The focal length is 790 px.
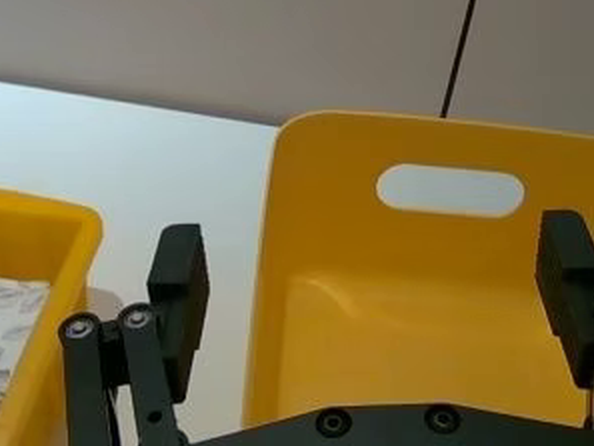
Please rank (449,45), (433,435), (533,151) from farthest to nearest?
(449,45) > (533,151) > (433,435)

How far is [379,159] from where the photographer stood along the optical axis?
40.7cm

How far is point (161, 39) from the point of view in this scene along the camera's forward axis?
1.684ft

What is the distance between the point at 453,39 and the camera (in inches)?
18.70

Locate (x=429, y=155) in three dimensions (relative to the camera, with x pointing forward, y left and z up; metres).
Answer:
(0.403, -0.068, 0.035)

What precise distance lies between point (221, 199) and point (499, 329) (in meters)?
0.187

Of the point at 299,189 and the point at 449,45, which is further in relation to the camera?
the point at 449,45

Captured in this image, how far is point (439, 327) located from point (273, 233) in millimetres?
124

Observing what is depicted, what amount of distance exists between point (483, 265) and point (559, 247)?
0.965ft

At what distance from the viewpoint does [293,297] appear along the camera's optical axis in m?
0.447

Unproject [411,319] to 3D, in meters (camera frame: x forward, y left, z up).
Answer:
(0.448, -0.064, -0.053)

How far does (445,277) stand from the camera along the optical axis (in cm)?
45.9

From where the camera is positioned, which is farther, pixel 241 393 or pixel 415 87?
pixel 415 87

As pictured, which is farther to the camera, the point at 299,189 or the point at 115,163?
the point at 115,163

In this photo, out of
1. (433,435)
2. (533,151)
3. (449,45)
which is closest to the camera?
(433,435)

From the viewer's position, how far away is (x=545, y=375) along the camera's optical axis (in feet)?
1.407

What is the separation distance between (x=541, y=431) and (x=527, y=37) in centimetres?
39.0

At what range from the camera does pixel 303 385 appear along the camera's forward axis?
41.2 centimetres

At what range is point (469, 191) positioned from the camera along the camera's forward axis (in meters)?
0.526

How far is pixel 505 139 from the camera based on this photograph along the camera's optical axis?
1.296 feet

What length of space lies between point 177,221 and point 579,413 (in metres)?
0.251

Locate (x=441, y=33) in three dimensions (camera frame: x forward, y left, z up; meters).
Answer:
(0.473, -0.089, 0.117)

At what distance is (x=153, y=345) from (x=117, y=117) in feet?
1.379
